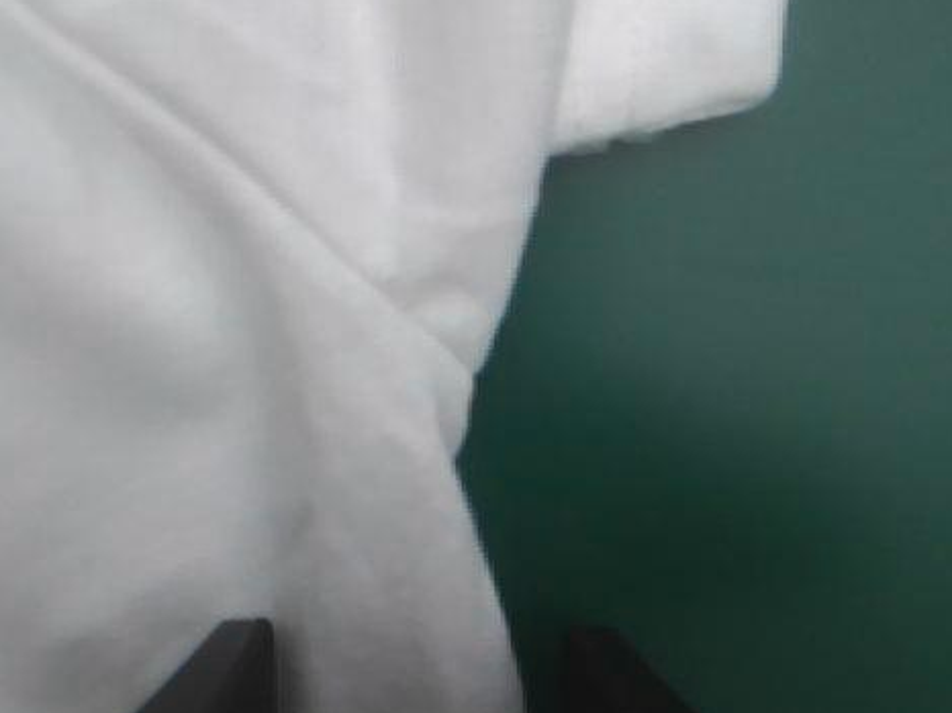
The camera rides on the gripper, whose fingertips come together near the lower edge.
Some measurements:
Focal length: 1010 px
Vertically, in the gripper's view, how far is the white fabric at (131, 272) from the jaws' center line? Use cm. Spell it out. Answer: Up: five centimetres.
Would the gripper still be short of the white fabric at (131, 272) after advancing 3 centimetres in the direction it points? Answer: No.
What is the lateral distance, with direction, from the gripper tips to the white fabric at (131, 272)? Use cm. Spell it out. Answer: Left: three centimetres.
